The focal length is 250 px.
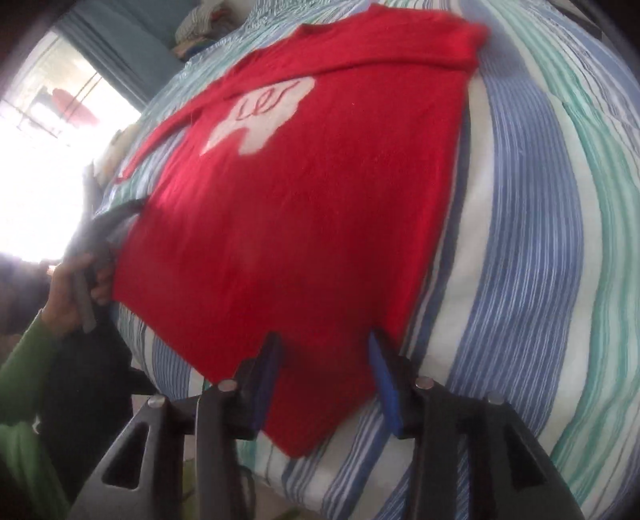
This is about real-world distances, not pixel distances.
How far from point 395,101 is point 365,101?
2.1 centimetres

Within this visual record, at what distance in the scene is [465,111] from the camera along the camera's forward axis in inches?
4.21

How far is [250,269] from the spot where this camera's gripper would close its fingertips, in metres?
0.057

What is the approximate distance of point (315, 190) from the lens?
127mm

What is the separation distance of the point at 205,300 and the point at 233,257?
34mm

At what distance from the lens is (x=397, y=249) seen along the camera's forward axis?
0.337 feet

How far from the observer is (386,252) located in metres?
0.105

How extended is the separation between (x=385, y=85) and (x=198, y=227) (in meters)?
0.173

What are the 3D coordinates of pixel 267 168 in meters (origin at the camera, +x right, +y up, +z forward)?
(-0.037, 0.070, 0.149)

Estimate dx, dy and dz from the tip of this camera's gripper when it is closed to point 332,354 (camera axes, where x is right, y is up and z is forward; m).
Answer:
(0.003, 0.001, -0.025)

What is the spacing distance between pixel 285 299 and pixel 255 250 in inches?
1.40

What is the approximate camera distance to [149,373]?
0.540 feet

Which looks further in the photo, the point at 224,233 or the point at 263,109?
the point at 263,109

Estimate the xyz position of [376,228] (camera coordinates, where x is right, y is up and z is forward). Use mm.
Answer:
(24, 21, 108)

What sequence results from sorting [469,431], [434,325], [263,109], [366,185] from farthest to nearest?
[263,109] > [366,185] > [434,325] > [469,431]

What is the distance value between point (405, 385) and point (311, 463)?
0.238 feet

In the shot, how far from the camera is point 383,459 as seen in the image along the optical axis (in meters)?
0.082

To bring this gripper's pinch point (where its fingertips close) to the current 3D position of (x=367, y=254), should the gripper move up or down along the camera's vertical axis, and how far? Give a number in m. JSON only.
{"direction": "up", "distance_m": 0.045}

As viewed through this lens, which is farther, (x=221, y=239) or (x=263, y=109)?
(x=263, y=109)

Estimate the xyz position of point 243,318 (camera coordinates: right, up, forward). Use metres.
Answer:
(-0.044, -0.024, 0.128)

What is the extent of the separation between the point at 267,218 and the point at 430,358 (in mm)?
111

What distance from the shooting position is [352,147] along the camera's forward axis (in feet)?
0.408

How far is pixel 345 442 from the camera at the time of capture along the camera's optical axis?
0.094 m

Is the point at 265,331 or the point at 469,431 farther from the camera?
the point at 265,331

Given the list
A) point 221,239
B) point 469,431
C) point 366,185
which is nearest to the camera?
point 469,431

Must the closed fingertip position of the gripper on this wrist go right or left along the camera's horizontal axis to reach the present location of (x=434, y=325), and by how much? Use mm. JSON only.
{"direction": "right", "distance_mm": 43}

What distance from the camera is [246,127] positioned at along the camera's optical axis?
186mm
